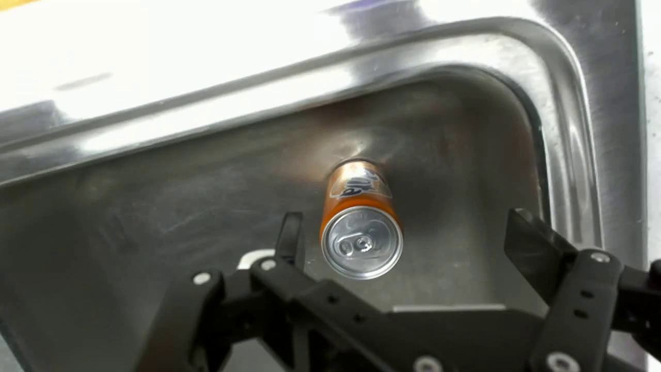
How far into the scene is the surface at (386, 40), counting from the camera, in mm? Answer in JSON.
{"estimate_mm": 176}
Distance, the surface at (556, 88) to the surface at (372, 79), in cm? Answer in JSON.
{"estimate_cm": 9.5}
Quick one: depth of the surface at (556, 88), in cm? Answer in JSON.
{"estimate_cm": 19.3}
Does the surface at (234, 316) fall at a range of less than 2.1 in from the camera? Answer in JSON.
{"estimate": false}
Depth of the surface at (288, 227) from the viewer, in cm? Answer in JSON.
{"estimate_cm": 14.1}
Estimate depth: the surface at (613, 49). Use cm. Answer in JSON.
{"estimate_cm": 18.5}
